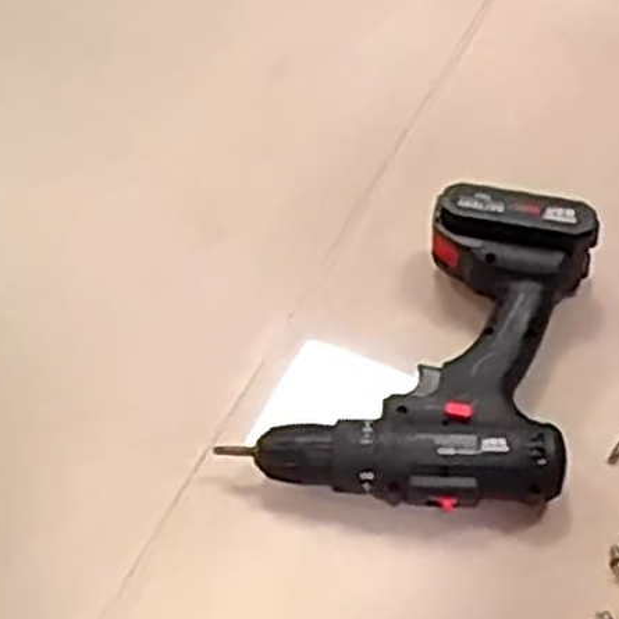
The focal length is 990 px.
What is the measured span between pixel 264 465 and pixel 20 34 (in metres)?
0.965

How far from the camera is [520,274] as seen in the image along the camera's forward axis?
625 mm

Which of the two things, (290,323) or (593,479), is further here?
(290,323)

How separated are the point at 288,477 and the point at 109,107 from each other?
104.4 centimetres

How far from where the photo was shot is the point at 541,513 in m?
0.580

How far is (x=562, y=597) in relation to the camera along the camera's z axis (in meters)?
0.558

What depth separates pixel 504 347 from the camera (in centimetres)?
60.4

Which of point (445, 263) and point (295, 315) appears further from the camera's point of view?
point (295, 315)

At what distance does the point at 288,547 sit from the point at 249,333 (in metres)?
0.234

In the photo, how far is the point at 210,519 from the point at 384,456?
0.114m

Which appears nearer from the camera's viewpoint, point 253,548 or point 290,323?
point 253,548

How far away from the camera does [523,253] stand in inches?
24.57

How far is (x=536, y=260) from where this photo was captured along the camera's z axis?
62.4cm

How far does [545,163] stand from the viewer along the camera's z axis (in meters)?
0.767

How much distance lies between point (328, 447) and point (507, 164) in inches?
11.77

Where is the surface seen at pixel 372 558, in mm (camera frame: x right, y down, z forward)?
(37, 148, 583)

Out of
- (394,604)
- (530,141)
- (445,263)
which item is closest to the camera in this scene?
(394,604)

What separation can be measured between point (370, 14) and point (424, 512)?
1.122m

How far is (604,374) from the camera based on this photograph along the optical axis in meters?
0.635

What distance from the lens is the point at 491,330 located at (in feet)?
2.025

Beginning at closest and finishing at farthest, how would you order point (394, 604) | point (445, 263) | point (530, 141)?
point (394, 604) < point (445, 263) < point (530, 141)

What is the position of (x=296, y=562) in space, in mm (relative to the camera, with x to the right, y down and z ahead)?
(-7, 149, 582)

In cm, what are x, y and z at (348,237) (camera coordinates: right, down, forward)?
(2.9, -5.3, 72.8)
